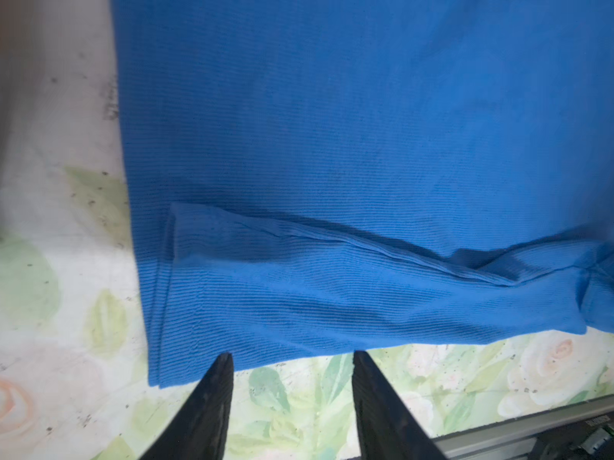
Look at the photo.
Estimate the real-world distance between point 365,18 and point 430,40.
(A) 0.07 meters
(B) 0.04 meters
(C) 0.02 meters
(B)
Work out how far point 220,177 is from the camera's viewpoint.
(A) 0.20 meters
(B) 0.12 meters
(B)
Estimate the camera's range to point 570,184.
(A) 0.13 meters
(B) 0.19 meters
(B)
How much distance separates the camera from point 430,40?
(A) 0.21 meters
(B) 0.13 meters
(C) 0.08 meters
(B)
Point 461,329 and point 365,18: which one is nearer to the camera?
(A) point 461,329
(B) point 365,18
(B)
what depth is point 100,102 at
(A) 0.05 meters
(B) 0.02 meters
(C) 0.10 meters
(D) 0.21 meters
(C)
